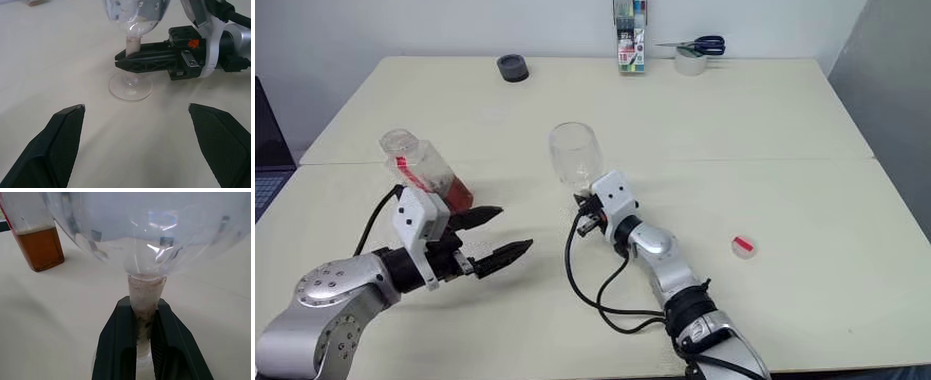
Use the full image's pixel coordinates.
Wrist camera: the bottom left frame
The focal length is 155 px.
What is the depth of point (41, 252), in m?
0.257
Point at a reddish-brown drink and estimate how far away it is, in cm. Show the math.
Location: (41, 248)
Edges: (34, 232), (46, 269)
Size in pixels = sqrt((46 - 34)^2 + (269 - 232)^2) = 39 px
Real size: about 6.3 cm
Depth = focal length * real size / size in pixels = 155 * 6.3 / 39 = 25.0 cm
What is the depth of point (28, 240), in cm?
23.8
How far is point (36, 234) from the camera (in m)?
0.242
